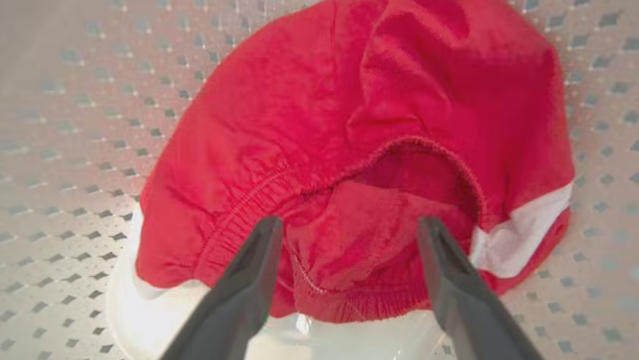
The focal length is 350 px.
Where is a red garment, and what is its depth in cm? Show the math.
Location: (373, 120)
Edge pixels: (312, 7), (381, 318)
Size in pixels = sqrt((381 - 312)^2 + (318 - 7)^2) = 319 px
Real size ≈ 15.2 cm
Depth = focal length * real size / size in pixels = 350 * 15.2 / 319 = 16.7 cm
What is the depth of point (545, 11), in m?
0.137
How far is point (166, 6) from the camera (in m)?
0.151
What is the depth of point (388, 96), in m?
0.160
